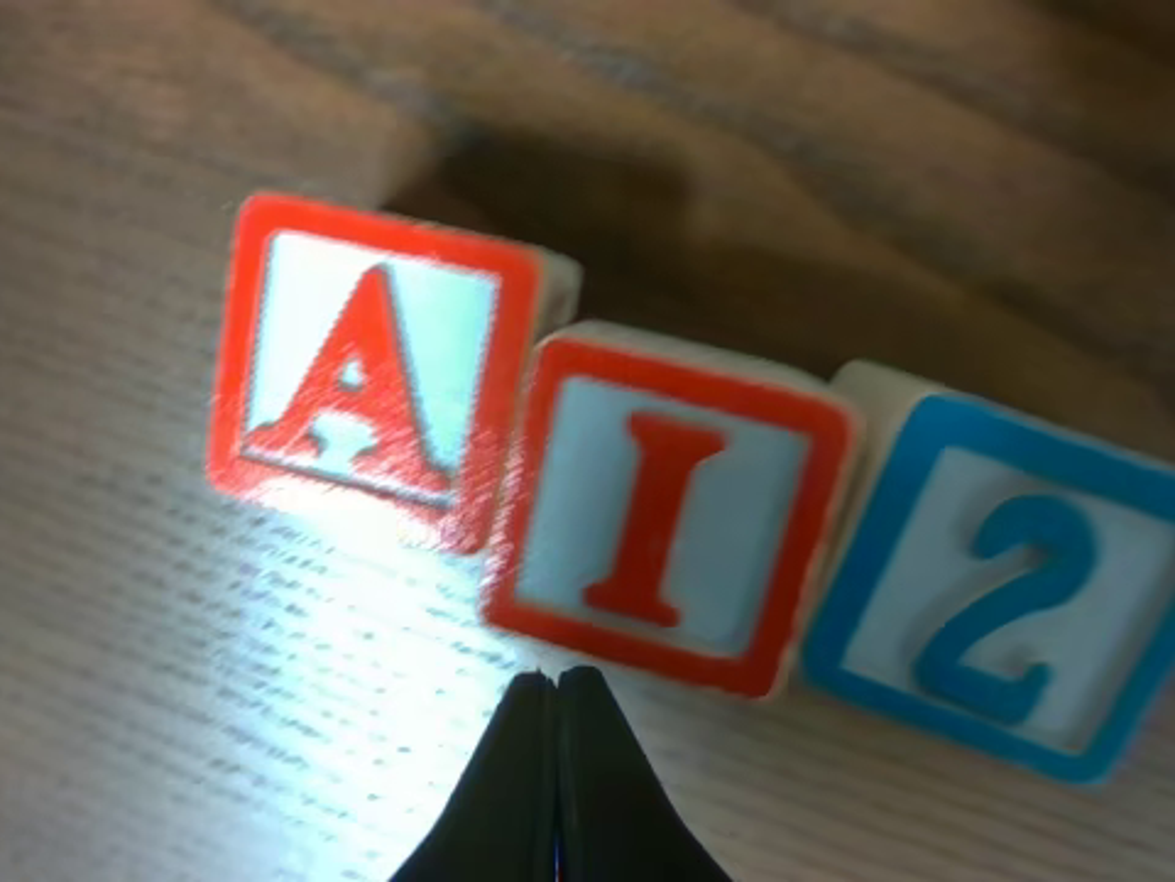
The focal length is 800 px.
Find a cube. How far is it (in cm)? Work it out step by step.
Location: (1039, 554)
Endpoints: (943, 734), (1052, 427)
Size in pixels = √((1052 - 943)² + (734 - 427)²) = 326 px
Physical size ≈ 2.9 cm
Distance from the camera = focal length · physical size / size in pixels = 800 · 2.9 / 326 = 7.1 cm
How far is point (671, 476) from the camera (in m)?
0.072
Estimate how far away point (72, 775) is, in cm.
12.6
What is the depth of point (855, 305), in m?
0.096
